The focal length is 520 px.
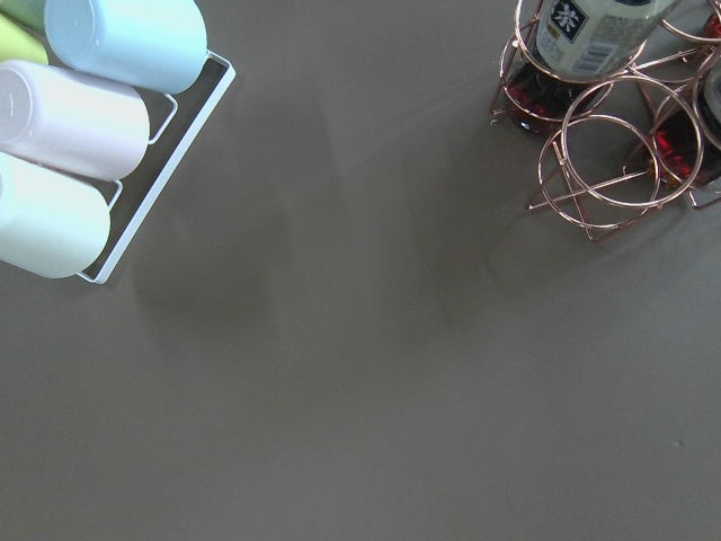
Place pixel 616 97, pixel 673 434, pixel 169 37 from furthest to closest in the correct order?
pixel 616 97 → pixel 673 434 → pixel 169 37

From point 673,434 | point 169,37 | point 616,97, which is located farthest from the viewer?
point 616,97

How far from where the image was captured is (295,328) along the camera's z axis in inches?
17.52

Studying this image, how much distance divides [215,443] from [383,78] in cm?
34.9

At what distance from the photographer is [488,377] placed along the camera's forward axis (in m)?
0.426

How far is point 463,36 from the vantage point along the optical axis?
470 mm

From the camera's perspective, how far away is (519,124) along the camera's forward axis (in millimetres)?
442

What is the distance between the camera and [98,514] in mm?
435

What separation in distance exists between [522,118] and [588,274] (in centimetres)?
13.9

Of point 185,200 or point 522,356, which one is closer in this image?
point 522,356

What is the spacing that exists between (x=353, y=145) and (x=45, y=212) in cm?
24.5

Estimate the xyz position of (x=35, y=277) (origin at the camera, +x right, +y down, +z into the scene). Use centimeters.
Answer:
(-29.3, 0.4, 47.0)

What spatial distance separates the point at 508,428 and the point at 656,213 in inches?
8.50

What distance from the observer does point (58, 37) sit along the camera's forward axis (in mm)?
333

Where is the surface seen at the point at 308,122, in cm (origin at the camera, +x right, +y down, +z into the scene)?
(-4.8, -13.6, 47.0)

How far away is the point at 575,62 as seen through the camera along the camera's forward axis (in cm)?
32.6

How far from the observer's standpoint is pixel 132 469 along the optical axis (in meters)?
0.439

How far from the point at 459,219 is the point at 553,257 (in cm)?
8.4

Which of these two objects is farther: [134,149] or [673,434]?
[673,434]

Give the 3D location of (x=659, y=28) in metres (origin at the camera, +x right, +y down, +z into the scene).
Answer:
(0.262, -0.215, 0.458)

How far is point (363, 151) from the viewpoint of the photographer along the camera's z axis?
46.2 centimetres

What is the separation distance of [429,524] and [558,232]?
258 mm
